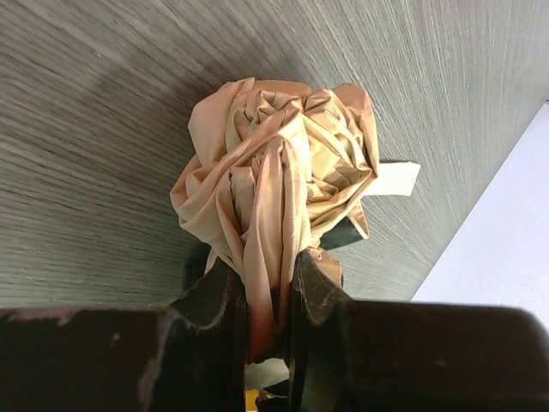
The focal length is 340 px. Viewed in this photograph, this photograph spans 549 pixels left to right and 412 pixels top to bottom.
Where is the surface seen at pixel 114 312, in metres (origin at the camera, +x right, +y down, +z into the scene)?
(-0.016, 0.011, 0.034)

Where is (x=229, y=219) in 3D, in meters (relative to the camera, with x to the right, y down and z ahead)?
(-0.014, 0.004, 0.105)

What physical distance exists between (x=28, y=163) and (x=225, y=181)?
0.185ft

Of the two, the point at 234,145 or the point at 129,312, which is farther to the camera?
the point at 234,145

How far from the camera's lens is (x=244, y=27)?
0.400 ft

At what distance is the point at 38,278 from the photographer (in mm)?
114

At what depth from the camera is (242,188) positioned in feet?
0.335

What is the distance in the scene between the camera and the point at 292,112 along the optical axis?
4.29 inches

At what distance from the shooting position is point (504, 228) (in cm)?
65.5

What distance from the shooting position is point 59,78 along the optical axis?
91 mm

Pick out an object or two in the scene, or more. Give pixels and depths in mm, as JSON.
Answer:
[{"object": "umbrella", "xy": [274, 172], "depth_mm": 101}]

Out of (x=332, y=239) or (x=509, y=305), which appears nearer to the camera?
(x=332, y=239)

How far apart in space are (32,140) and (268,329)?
8.6 cm

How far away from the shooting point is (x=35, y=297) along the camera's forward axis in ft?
0.384

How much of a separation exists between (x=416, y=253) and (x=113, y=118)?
48.1cm

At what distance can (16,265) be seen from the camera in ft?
0.352

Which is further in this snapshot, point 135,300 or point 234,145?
point 135,300
